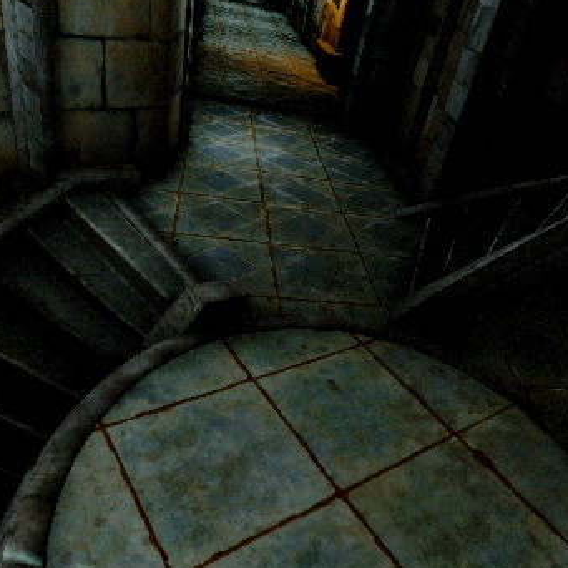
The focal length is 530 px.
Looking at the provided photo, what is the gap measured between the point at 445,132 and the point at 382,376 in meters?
3.49

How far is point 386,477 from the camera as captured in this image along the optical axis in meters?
3.14

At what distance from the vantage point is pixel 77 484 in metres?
2.80

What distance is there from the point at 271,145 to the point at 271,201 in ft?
6.43

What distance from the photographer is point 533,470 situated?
11.1ft

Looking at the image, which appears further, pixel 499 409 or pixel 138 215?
pixel 138 215

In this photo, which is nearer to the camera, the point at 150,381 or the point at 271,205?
the point at 150,381

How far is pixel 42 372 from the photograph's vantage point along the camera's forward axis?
423 centimetres

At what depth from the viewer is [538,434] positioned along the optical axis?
3.67 meters

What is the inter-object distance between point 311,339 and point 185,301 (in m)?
1.01

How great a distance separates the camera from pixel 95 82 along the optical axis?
516cm

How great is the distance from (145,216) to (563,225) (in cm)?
364

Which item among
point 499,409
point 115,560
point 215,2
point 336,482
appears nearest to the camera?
point 115,560

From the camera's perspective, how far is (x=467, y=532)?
2911 millimetres

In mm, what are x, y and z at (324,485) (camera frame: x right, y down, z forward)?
(242, 1166, 3027)

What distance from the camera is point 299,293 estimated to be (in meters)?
4.67

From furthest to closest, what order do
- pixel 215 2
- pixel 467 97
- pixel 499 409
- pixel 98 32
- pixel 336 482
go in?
1. pixel 215 2
2. pixel 467 97
3. pixel 98 32
4. pixel 499 409
5. pixel 336 482

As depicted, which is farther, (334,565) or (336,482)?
(336,482)

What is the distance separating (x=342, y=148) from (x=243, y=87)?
11.2 feet

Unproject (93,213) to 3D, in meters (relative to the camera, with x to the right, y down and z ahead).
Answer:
(-1.77, -0.66, 5.10)

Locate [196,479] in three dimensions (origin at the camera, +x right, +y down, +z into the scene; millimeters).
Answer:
(-474, 1081, 2936)

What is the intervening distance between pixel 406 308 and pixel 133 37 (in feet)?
11.8

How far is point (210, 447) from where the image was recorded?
313 cm
